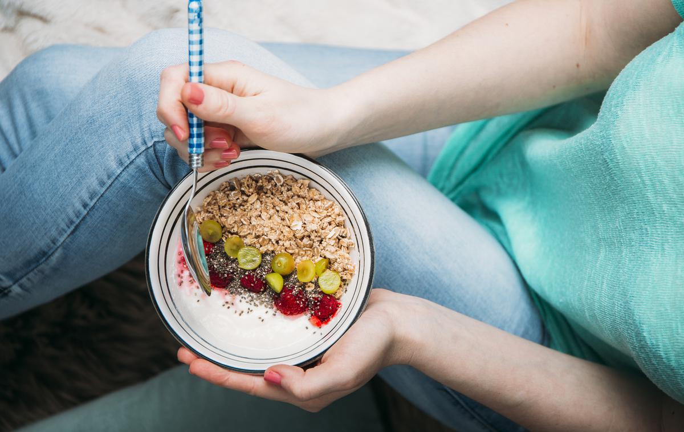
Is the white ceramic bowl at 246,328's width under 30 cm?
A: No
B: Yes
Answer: B
